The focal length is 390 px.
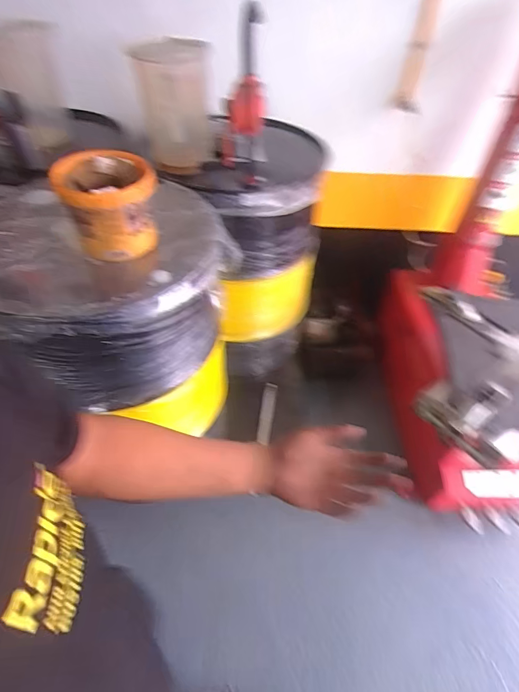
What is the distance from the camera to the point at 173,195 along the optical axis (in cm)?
100.6

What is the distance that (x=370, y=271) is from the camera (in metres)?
1.85

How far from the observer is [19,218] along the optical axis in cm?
89.9

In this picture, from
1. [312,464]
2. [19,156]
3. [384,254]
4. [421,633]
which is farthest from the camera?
[384,254]

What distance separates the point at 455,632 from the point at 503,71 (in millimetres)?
1873

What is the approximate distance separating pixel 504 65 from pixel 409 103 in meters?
0.30

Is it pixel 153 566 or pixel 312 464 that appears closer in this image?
pixel 312 464

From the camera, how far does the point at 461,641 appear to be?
1.28m

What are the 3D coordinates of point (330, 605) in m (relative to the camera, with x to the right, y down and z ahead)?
(0.241, 0.882, 1.323)

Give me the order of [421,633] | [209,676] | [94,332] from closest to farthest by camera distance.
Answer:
[94,332]
[209,676]
[421,633]

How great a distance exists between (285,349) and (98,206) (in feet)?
3.18

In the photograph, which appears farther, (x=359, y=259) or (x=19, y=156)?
(x=359, y=259)

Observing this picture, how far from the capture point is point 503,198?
52.99 inches

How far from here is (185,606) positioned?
1.28 metres

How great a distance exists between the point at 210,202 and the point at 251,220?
0.438ft

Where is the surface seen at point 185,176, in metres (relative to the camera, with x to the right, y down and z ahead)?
(-0.209, -0.478, 1.096)

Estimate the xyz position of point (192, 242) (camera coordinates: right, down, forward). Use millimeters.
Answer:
(-149, -230, 867)

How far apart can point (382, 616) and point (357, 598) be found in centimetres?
9.2

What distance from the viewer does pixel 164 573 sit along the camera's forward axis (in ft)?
4.36

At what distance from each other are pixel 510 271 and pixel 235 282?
1525mm

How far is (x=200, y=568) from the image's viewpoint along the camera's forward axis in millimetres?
1369

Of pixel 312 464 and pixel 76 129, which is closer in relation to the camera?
pixel 312 464

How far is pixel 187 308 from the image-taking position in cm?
83.3
